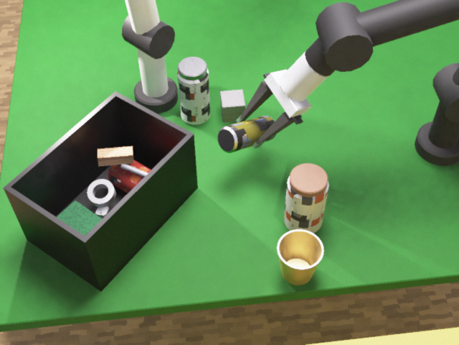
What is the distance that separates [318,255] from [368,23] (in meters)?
0.424

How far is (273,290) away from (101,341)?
0.903 metres

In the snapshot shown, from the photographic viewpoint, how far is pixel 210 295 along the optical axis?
4.005ft

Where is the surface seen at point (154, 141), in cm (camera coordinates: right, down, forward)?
(-15.4, -6.3, 134.1)

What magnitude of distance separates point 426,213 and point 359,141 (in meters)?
0.227

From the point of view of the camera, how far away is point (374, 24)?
1.097 meters

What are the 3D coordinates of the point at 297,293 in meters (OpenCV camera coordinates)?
(0.127, 0.227, 1.227)

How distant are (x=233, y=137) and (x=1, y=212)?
1.653 feet

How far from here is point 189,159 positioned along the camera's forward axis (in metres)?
1.282

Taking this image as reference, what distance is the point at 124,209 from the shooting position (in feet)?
3.790

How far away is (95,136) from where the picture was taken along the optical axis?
51.90 inches

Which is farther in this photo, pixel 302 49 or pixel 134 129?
pixel 302 49

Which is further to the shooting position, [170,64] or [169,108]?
[170,64]

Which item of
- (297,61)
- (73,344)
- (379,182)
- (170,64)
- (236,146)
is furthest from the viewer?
(73,344)

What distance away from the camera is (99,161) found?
129.0 centimetres

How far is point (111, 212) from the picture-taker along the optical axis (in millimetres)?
1133

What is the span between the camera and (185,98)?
1.427m
